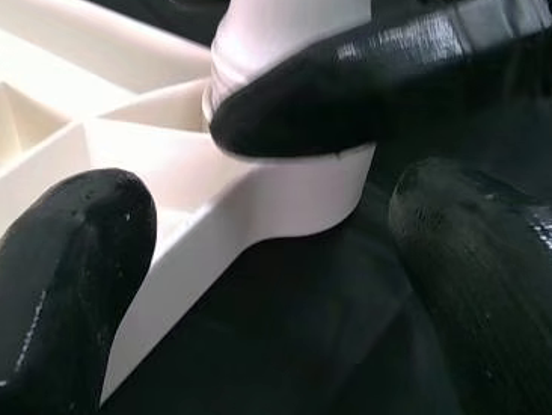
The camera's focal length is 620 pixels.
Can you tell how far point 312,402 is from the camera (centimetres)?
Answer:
16.3 centimetres.
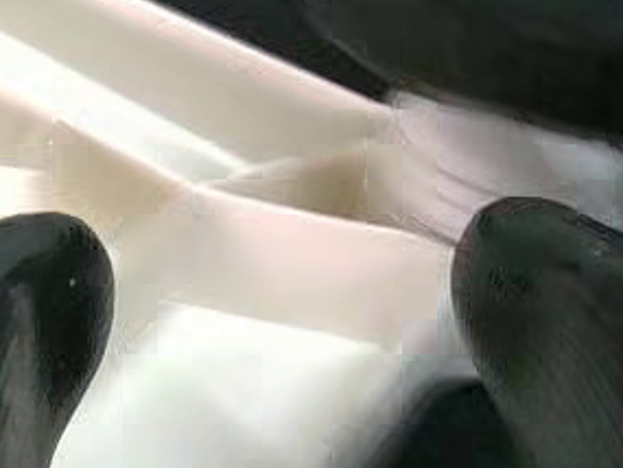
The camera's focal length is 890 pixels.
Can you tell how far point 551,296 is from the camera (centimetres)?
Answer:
8.3 centimetres.
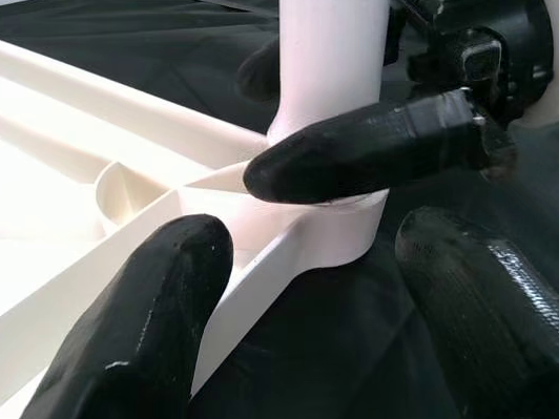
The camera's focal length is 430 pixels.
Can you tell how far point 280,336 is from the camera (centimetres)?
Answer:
17.0 centimetres.
